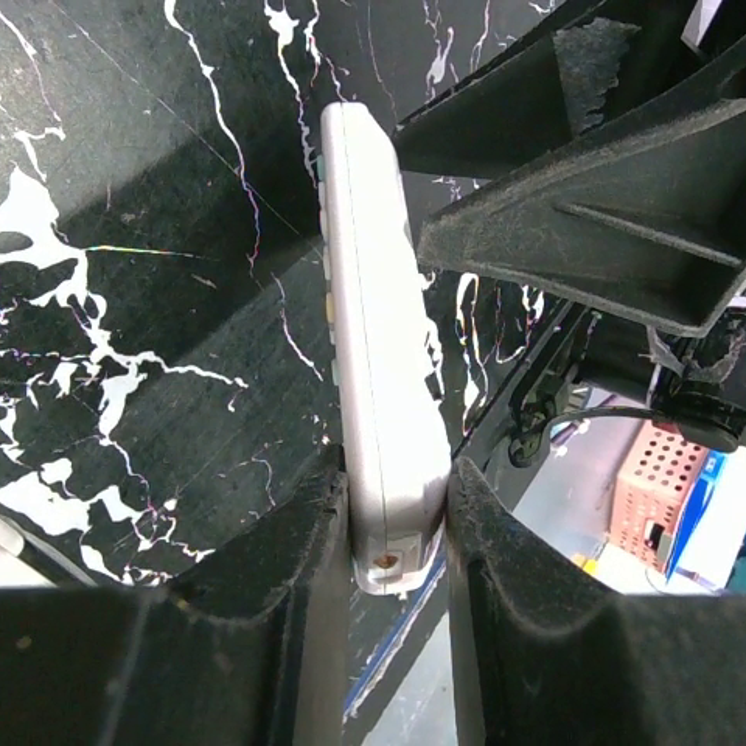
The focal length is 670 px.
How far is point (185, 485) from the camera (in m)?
0.210
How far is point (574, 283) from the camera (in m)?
0.177
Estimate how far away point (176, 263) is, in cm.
17.9
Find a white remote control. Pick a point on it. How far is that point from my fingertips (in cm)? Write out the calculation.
Where the fingertips would meet: at (398, 459), depth ≈ 14.9 cm
White remote control: at (395, 442), depth ≈ 12.3 cm
Ahead = object depth - fingertip depth = 12.3 - 14.9 = -2.6 cm
Right of the fingertips ≈ 0.0 cm
Down from the fingertips ≈ -0.6 cm
Straight-line distance = √(ahead² + right² + down²) = √((-2.6)² + 0.0² + (-0.6)²) = 2.7 cm
